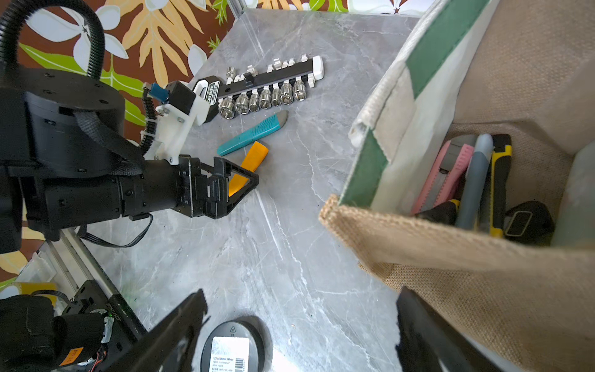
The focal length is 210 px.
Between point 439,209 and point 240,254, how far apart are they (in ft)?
0.93

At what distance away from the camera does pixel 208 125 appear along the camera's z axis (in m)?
0.47

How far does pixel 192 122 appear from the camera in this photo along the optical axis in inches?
10.41

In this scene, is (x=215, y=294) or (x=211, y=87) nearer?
(x=215, y=294)

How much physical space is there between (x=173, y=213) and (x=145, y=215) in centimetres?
18.9

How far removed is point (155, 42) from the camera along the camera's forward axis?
52.2 centimetres

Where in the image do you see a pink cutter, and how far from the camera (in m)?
[441,180], 0.268 m

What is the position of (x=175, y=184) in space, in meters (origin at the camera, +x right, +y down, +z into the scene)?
(-0.142, -0.001, 0.245)

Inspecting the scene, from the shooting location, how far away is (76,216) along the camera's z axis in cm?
18.0

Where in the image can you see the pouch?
(450, 251)

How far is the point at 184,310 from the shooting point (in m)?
0.08

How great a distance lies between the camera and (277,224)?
0.34m

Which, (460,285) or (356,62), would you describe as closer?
(460,285)

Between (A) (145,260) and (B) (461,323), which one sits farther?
(A) (145,260)

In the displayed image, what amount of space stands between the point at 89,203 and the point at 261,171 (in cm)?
23.6

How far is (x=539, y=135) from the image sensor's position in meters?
0.23

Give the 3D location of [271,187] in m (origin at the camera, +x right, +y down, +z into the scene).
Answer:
(-0.042, 0.002, 0.365)

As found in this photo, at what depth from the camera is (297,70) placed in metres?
0.43

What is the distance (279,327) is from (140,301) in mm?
256
